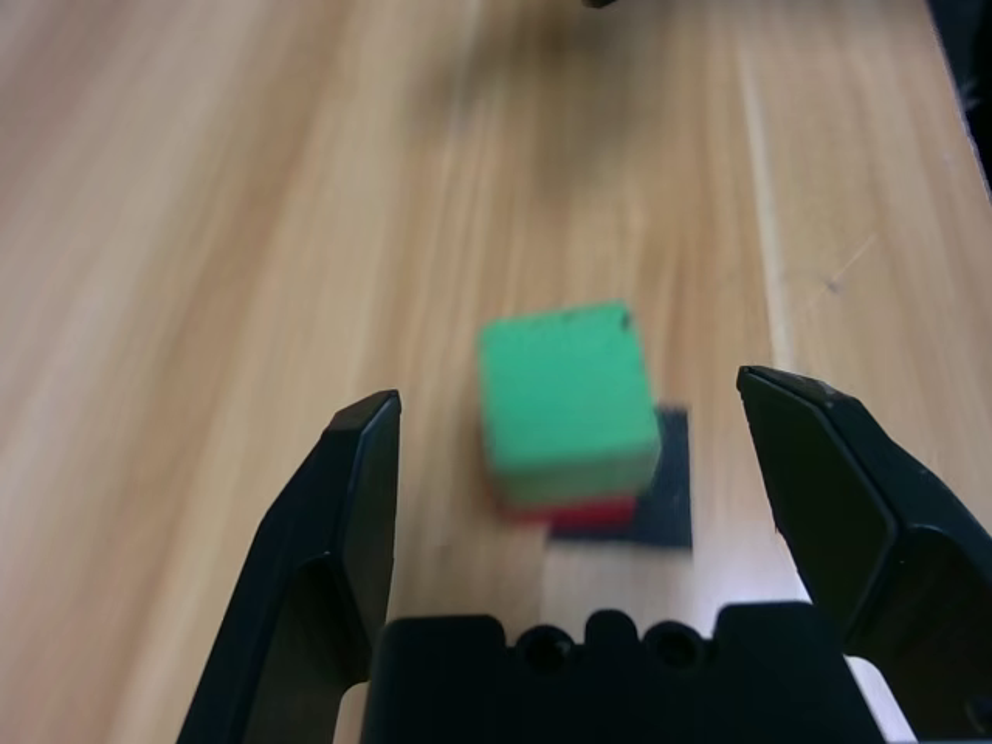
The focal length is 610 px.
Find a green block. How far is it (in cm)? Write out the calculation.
Position in the image: (569, 425)
Edges: (482, 421), (650, 393)
Size in the image = √((650 - 482)² + (421 - 393)²) = 170 px
Physical size ≈ 4.2 cm
Depth = focal length × physical size / size in the image = 610 × 4.2 / 170 = 15.1 cm
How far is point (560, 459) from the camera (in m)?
0.147
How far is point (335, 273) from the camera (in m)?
0.277
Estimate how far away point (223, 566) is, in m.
0.220
